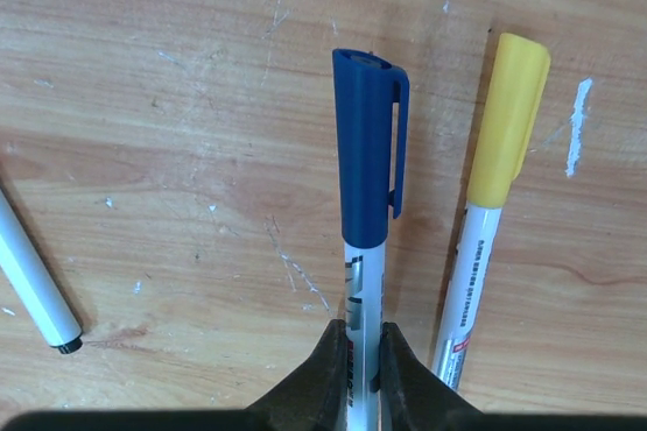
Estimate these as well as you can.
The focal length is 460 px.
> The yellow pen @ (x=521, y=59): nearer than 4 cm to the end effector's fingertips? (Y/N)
N
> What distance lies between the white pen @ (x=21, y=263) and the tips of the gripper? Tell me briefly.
Looks like 10.0 cm.
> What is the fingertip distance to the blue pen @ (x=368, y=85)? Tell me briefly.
roughly 8.5 cm
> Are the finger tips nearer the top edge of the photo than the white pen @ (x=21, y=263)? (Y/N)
N.
